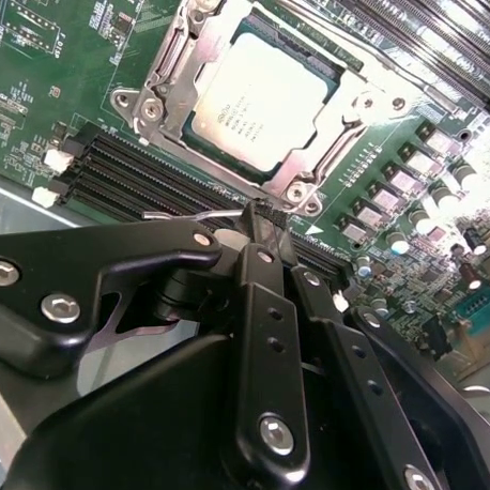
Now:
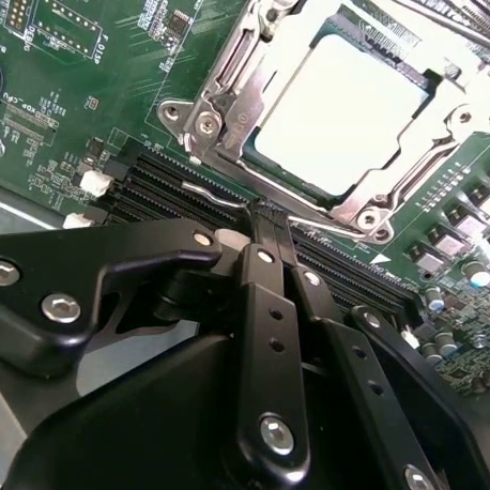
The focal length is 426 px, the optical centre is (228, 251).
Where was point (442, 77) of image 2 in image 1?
[344, 69]
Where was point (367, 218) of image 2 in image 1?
[296, 192]
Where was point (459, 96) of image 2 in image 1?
[361, 85]
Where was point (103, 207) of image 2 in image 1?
[65, 181]
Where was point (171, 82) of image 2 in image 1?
[121, 74]
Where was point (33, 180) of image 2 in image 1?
[8, 159]
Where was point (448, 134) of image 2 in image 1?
[358, 117]
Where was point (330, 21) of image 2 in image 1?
[246, 22]
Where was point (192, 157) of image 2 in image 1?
[141, 138]
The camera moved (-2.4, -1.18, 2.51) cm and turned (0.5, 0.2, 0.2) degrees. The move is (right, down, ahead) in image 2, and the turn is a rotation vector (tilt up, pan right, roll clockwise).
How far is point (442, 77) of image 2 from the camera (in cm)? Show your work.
Same point in image 1: (344, 69)
Lens distortion: small
Corrected for the turn = (344, 69) rotated by (-0.5, -0.2, -0.2) degrees = (341, 73)
Shift in x = 341 - 442 = -101 px
Pixels from centre = 341 - 228 = 113 px
Depth = (focal length × move right - pixels from centre × move ahead) / shift = (426 × (-2.4) - 113 × 2.51) / (-101) = (-1022.4 - 283.63) / (-101) = -1306.03 / (-101) = 12.9 cm
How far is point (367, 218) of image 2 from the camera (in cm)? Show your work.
Same point in image 1: (296, 192)
Lens distortion: small
Corrected for the turn = (296, 192) rotated by (-0.5, -0.2, -0.2) degrees = (294, 196)
Shift in x = 294 - 367 = -73 px
Pixels from centre = 294 - 228 = 66 px
Depth = (focal length × move right - pixels from centre × move ahead) / shift = (426 × (-2.4) - 66 × 2.51) / (-73) = (-1022.4 - 165.66) / (-73) = -1188.06 / (-73) = 16.3 cm
